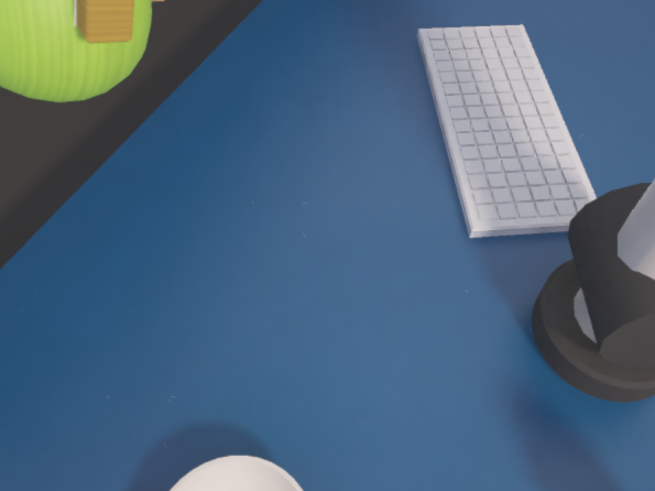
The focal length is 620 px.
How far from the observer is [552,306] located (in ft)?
1.644

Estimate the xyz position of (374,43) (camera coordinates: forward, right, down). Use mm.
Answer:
(747, 57, -242)

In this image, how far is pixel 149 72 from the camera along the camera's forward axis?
872 millimetres

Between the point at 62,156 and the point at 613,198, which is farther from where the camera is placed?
the point at 62,156

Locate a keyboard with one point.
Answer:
(502, 131)

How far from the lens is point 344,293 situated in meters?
0.548

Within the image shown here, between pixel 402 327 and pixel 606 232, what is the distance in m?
0.180

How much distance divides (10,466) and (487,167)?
1.569 ft

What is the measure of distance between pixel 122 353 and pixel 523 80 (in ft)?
1.639

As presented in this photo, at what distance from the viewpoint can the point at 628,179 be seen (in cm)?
62.5

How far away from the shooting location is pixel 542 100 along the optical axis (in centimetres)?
66.7

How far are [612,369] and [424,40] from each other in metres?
0.436

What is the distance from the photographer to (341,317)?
1.754 ft

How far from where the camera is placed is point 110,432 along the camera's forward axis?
47.9cm

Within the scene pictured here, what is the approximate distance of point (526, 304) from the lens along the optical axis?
54.2 centimetres

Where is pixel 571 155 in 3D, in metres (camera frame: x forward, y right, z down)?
(0.621, 0.246, -0.090)
